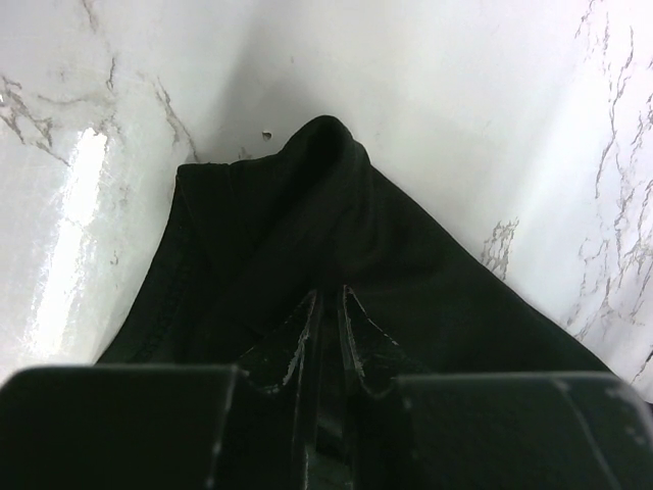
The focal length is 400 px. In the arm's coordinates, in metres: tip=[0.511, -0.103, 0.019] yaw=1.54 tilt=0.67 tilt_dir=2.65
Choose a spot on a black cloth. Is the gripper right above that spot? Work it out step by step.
Black cloth: at (266, 230)
Where the gripper would land: (327, 295)
Gap right in the image ≈ -0.022 m
Gap up in the image ≈ 0.027 m
Image right, in the arm's axes = (cos(yaw), sin(yaw)) = (cos(1.54), sin(1.54)) = (0.031, 1.000)
Image up, in the arm's axes = (-sin(yaw), cos(yaw)) = (-1.000, 0.031)
Move = gap right × image right + gap up × image up = -0.022 × (0.031, 1.000) + 0.027 × (-1.000, 0.031) = (-0.028, -0.021) m
Goal = tip + move = (0.511, -0.103) + (-0.028, -0.021) = (0.483, -0.124) m
Length of the move = √((-0.028)² + (-0.021)²) = 0.035 m
Lined up (within 0.02 m)? 0.035 ≥ 0.02, so no
